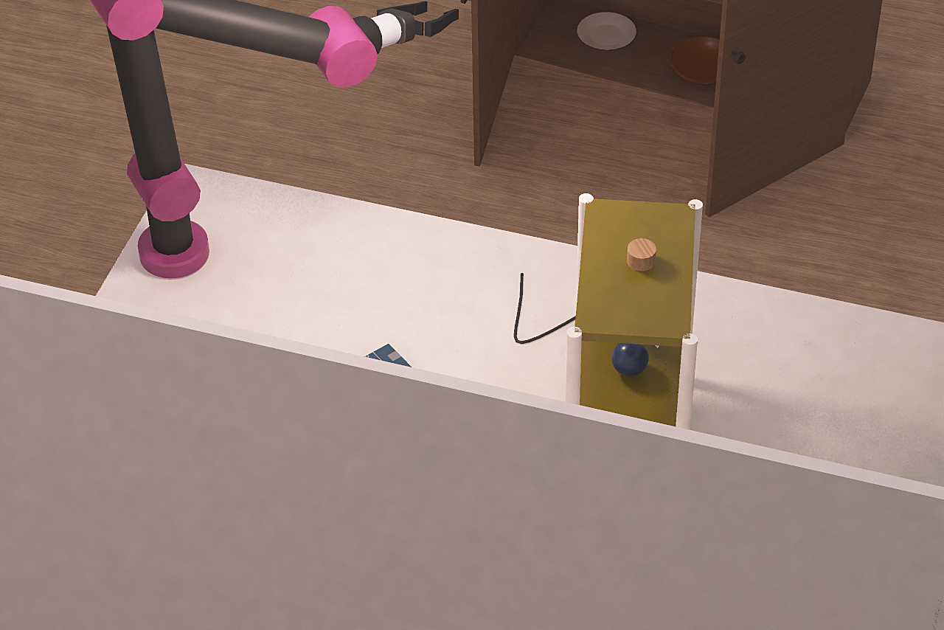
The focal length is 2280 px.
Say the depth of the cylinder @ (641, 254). 11.0 ft
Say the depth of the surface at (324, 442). 10.3 ft
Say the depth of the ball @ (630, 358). 11.3 ft
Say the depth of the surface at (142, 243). 13.0 ft
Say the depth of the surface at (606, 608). 10.6 ft
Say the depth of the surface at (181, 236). 12.8 ft
